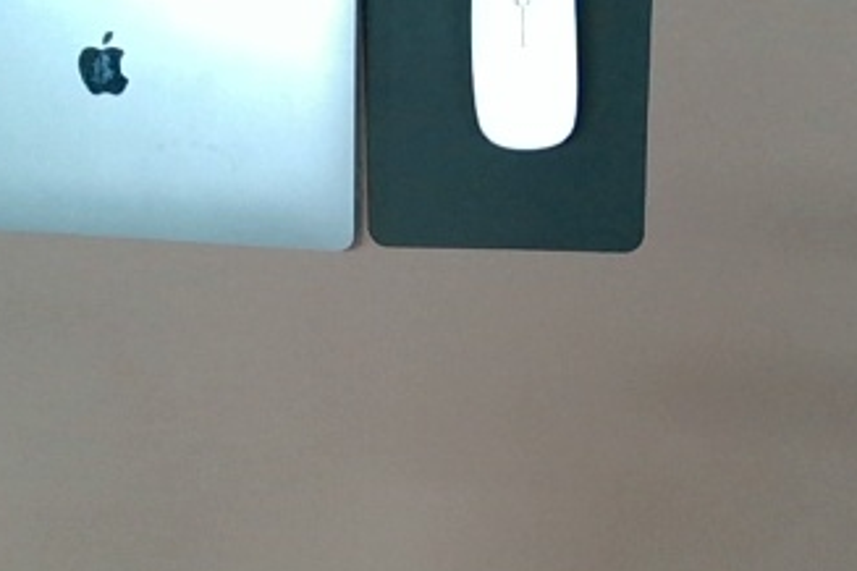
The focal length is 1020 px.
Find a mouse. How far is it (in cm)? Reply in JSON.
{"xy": [525, 79], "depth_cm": 57.1}
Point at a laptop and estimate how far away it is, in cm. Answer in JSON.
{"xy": [106, 48], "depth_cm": 59.0}
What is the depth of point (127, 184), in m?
0.61
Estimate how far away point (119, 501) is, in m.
0.67
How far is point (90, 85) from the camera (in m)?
0.60
